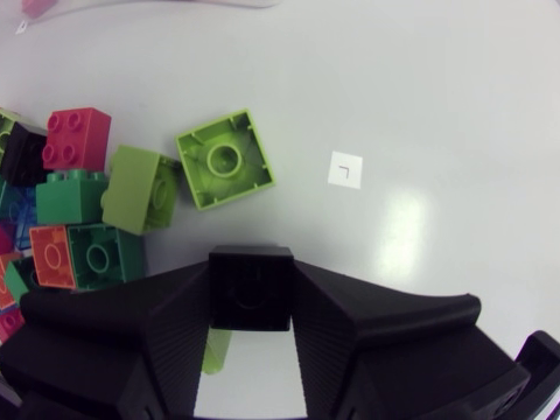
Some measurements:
Operator: 1 cm wide hole, the light green brick at [224, 158] pass or not
Answer yes or no.
Robot: no
Operator: Depth of the black brick at [251, 286] from the viewer? Round it.
Robot: 10 cm
Operator: Report the point-to-point distance between the black brick at [251, 286] and the light green brick at [224, 158]. Round it.
Robot: 5 cm
Operator: Depth to the light green brick at [224, 158], please. Round it.
Robot: 10 cm
